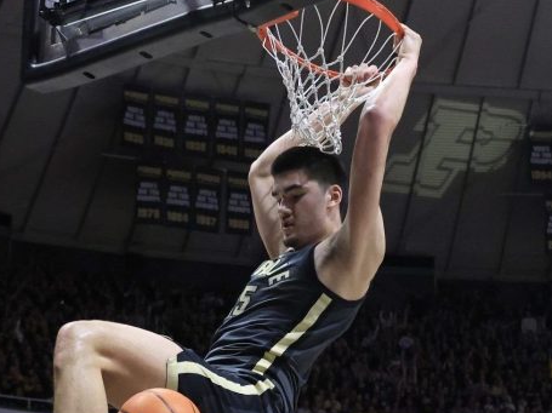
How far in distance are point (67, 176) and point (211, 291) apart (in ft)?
13.9

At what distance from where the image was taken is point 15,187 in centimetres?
2807

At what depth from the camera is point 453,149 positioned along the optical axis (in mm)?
28798

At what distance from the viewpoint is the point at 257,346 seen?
524cm

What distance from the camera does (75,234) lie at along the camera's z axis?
2914 cm

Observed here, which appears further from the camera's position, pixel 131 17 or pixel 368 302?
pixel 368 302

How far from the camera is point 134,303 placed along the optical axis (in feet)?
91.1

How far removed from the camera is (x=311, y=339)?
5.33 metres

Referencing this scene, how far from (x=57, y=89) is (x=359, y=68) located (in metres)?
2.59

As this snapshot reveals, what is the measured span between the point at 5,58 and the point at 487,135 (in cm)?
1053

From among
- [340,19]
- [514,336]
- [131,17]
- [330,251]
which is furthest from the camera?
[514,336]

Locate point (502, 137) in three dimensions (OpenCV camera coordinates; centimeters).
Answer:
(506, -155, 2875)

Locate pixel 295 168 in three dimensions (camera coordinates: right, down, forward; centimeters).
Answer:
(8, -16, 557)

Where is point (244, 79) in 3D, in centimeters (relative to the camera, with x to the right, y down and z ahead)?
(-66, -270, 2756)

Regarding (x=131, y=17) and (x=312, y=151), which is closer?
(x=312, y=151)

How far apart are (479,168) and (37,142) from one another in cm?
978

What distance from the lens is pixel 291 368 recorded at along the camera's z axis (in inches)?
208

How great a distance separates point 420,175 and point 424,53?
341 cm

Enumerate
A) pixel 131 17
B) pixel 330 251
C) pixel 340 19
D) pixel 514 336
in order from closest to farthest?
pixel 330 251 < pixel 131 17 < pixel 340 19 < pixel 514 336

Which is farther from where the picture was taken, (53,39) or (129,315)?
(129,315)

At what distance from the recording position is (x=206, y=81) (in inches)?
1085

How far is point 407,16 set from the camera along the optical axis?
26016mm

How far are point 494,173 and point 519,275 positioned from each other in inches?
130
